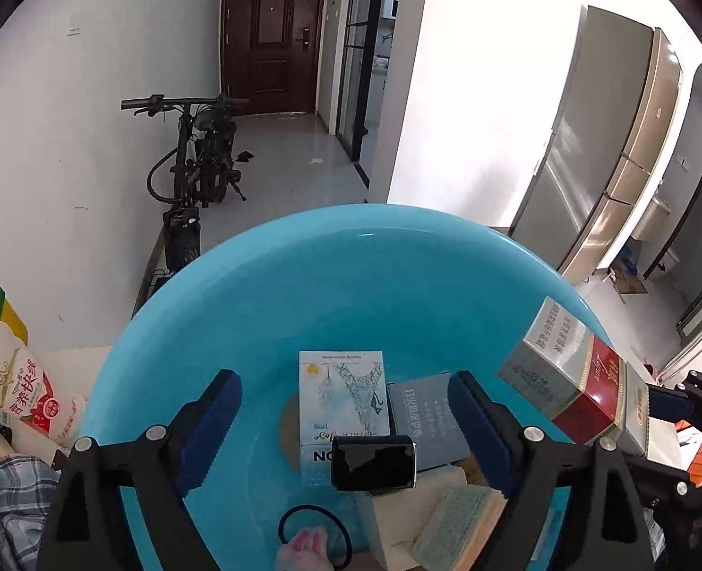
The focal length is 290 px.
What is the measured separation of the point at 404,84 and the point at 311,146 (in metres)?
1.649

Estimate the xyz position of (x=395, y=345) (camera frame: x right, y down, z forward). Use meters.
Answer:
(0.031, 0.041, 0.198)

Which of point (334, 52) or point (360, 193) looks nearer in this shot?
point (360, 193)

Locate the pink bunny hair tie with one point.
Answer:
(305, 560)

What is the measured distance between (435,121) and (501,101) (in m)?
0.394

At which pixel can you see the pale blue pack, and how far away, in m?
[342,394], 0.172 m

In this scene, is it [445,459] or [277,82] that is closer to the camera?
[445,459]

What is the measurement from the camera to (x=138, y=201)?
1118 millimetres

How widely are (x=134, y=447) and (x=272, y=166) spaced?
7.878 ft

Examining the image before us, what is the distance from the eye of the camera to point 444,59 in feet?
3.009

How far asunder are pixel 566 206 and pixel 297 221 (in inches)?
68.17

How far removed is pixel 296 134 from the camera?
275.2 centimetres

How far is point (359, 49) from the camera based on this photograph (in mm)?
1709

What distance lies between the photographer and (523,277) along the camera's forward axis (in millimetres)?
154

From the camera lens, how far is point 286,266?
140 millimetres

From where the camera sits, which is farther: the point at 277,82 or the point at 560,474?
the point at 277,82

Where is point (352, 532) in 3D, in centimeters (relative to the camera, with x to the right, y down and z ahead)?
(0.2, 17.1, 14.8)

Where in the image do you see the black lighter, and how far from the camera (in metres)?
(373, 462), 0.125 metres

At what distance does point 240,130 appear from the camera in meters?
2.771

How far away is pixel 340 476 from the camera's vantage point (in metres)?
0.120
